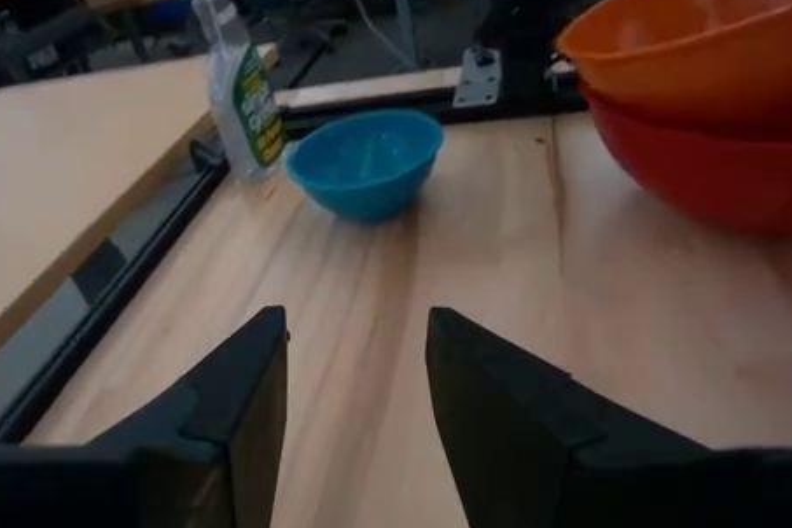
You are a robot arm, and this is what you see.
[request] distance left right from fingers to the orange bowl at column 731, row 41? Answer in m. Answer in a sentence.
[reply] The side-to-side move that centers the gripper on the orange bowl at column 731, row 41 is 0.221 m right.
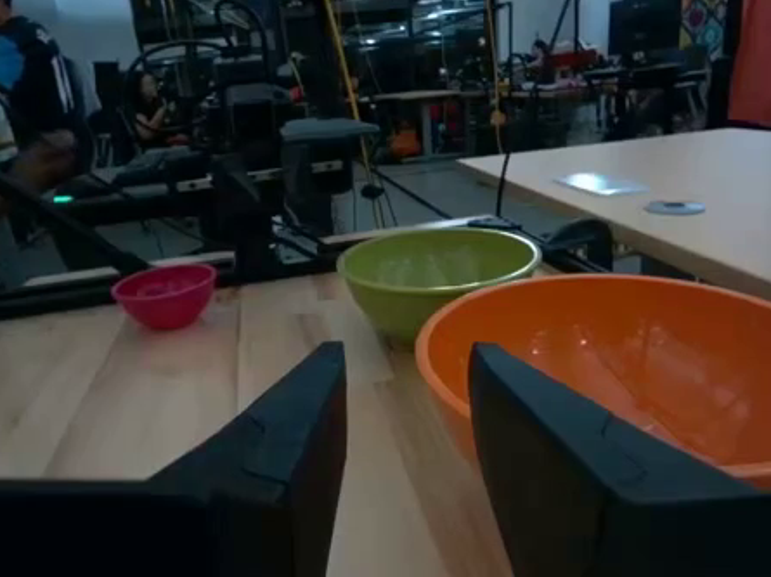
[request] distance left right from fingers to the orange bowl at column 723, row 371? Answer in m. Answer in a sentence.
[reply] The side-to-side move that centers the gripper on the orange bowl at column 723, row 371 is 0.206 m right.
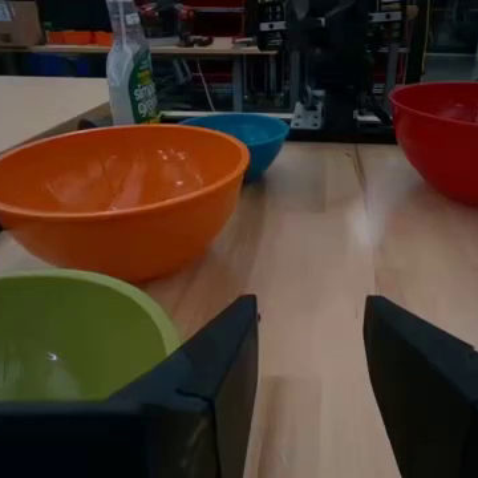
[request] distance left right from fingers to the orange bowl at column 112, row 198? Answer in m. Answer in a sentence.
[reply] The side-to-side move that centers the gripper on the orange bowl at column 112, row 198 is 0.180 m left.
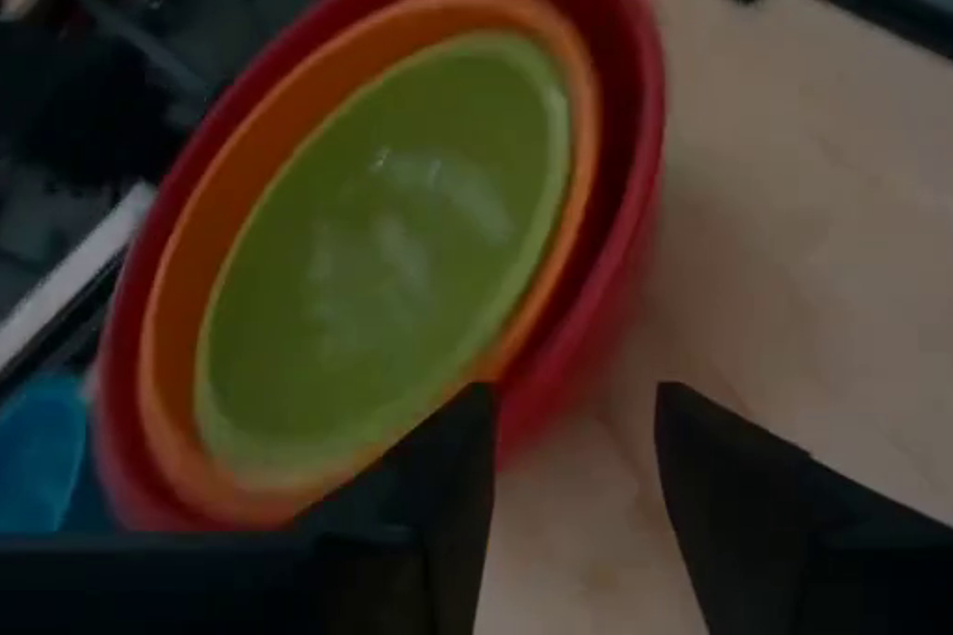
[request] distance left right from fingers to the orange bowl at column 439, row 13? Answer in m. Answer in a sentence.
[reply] The side-to-side move that centers the gripper on the orange bowl at column 439, row 13 is 0.047 m left.
